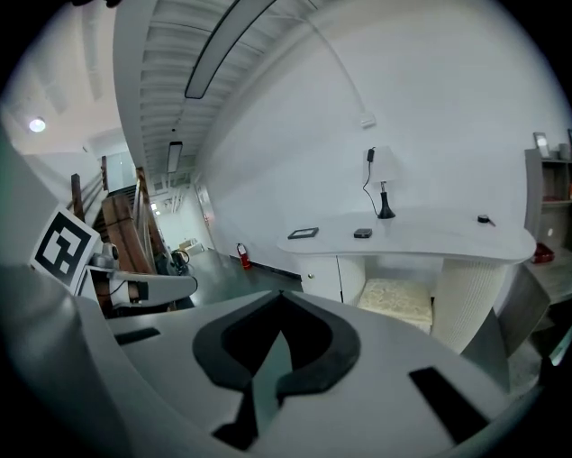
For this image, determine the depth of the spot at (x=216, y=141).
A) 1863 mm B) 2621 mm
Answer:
A
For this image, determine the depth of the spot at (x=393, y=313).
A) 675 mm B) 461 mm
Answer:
B
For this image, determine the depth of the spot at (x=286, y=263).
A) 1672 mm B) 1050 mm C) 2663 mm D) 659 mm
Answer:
A
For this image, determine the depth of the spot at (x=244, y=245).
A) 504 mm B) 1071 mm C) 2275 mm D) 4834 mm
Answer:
C
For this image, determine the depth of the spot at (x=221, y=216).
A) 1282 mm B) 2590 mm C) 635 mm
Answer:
B
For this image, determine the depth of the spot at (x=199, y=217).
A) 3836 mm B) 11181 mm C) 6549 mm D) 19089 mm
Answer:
A
